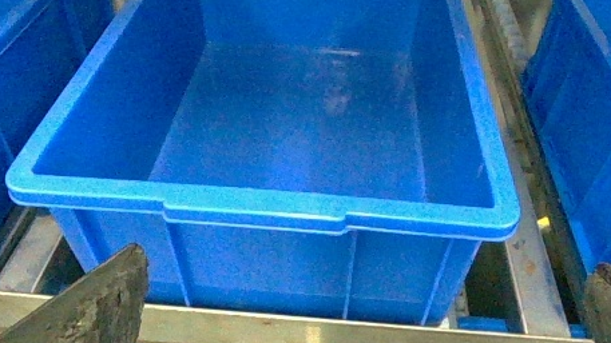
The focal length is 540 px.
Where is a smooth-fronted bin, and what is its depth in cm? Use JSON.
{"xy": [278, 123], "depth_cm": 67.5}
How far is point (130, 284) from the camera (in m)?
0.089
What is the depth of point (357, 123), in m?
0.677
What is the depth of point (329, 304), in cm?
43.5
